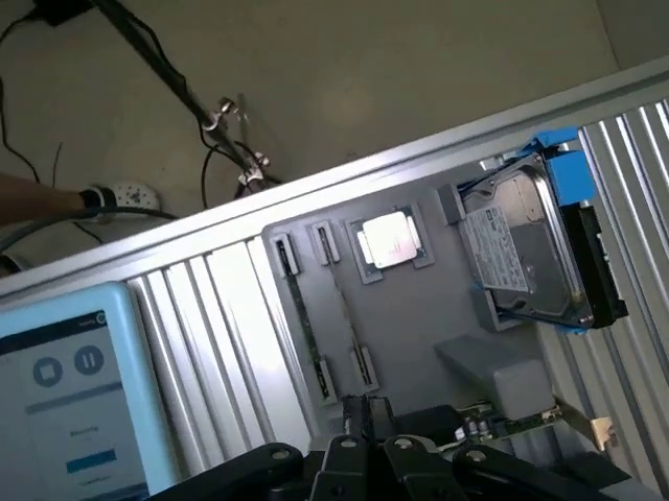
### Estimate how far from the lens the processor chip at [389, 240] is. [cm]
35.1

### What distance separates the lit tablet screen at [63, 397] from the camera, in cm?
32.9

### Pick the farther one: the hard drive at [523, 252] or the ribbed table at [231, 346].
ribbed table

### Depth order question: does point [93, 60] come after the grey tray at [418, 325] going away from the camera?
Yep

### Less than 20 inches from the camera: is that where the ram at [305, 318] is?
Yep

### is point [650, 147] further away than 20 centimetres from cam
Yep

